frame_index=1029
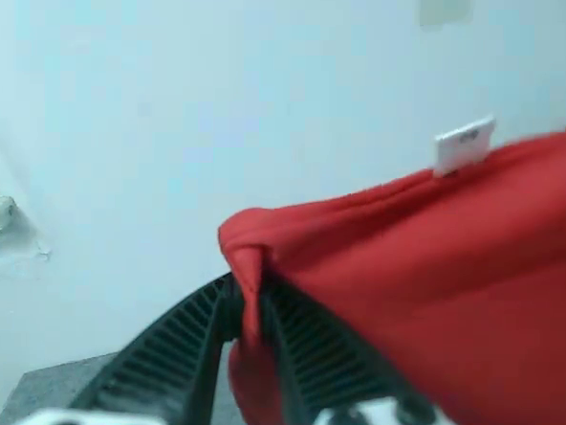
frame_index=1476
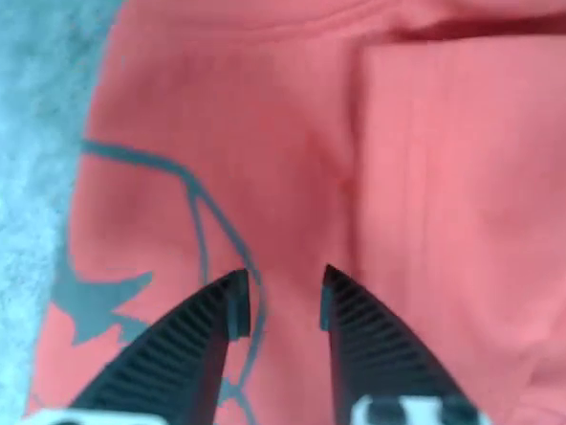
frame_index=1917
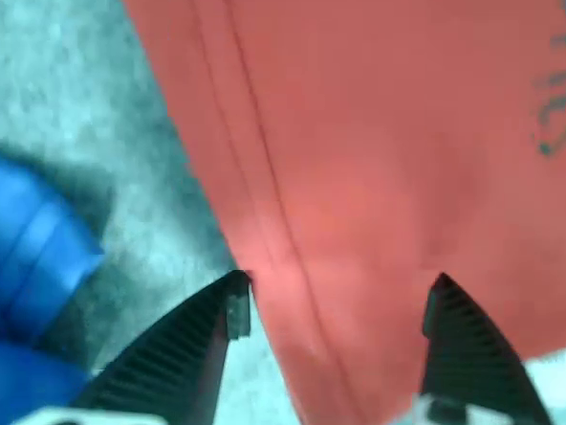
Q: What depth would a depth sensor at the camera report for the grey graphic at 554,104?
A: 0.106m
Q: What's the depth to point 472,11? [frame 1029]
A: 0.498m
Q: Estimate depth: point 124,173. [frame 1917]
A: 0.099m
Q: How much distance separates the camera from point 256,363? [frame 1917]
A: 0.154m
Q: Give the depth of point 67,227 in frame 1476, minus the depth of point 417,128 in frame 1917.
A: 0.027m
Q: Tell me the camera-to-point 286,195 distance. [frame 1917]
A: 0.104m
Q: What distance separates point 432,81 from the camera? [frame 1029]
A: 0.528m
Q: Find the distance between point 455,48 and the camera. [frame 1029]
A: 0.514m
